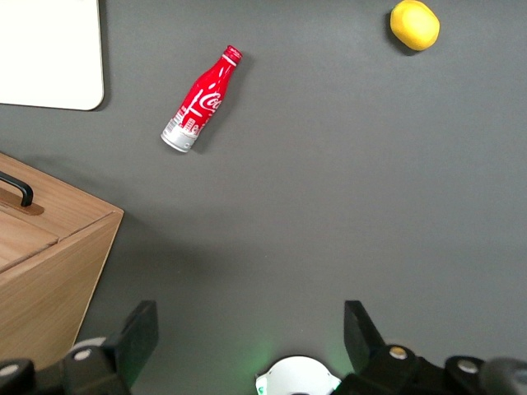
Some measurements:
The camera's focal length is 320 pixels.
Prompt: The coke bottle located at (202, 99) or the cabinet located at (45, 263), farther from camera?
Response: The coke bottle.

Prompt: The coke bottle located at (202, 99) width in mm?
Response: 52 mm.

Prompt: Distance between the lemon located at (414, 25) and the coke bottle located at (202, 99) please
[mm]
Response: 341 mm.

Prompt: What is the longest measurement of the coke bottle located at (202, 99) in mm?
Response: 188 mm.

